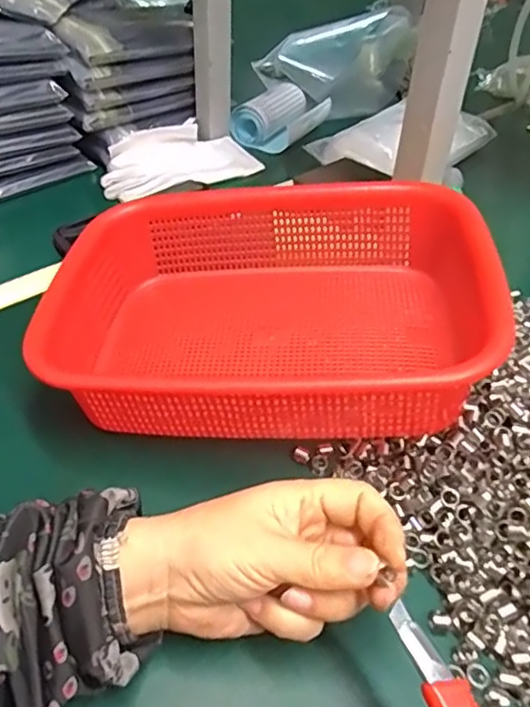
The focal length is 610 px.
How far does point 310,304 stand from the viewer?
495 mm

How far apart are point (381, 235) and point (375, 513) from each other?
25.6 cm

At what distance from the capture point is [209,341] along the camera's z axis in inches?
19.69

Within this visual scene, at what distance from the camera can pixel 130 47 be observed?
627mm

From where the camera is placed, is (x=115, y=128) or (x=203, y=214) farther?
(x=115, y=128)

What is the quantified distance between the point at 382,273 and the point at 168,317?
6.91 inches

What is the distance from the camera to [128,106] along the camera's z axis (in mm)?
656

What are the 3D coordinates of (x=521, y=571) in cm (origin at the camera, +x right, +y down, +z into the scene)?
(13.1, 11.1, 33.3)

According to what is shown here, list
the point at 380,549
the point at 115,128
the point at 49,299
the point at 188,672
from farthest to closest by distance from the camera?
the point at 115,128, the point at 49,299, the point at 188,672, the point at 380,549

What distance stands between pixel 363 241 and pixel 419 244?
43 mm

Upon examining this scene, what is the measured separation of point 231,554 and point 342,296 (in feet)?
0.878

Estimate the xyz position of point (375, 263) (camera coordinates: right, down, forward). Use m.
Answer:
(0.089, -0.074, 0.494)

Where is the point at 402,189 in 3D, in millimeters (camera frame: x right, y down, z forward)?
(103, -124, 456)

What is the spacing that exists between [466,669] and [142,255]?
35.8cm

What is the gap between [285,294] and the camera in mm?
494

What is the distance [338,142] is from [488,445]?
1.321 ft

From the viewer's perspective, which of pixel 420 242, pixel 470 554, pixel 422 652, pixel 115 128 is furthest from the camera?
pixel 115 128

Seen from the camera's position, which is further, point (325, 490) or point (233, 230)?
point (233, 230)

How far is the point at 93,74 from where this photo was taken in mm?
603

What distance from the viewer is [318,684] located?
1.014 feet

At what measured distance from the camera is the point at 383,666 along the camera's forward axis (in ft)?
1.049

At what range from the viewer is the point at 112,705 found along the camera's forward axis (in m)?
0.298
